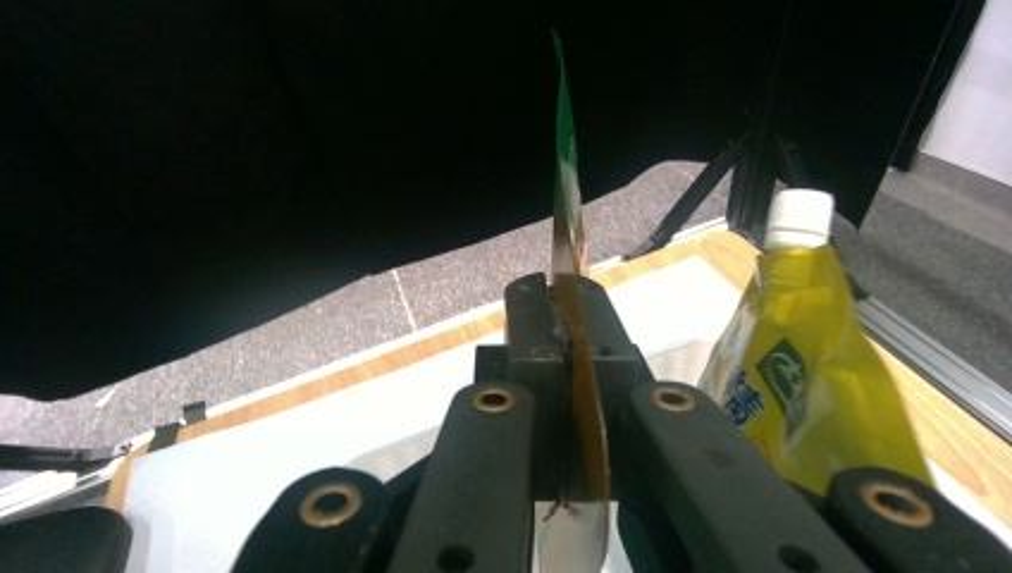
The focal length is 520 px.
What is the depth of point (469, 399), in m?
0.071
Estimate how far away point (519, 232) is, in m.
1.626
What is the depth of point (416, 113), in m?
1.125
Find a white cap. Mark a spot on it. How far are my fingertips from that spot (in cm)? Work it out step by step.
Where the fingertips would meet: pixel (546, 316), depth: about 11.2 cm
White cap: pixel (798, 220), depth: about 18.5 cm
Forward = object depth - fingertip depth = 18.5 - 11.2 = 7.3 cm
Right of the fingertips: about 9.6 cm
Down from the fingertips: about -3.0 cm
Straight-line distance = sqrt(forward^2 + right^2 + down^2) = sqrt(7.3^2 + 9.6^2 + (-3.0)^2) = 12.4 cm
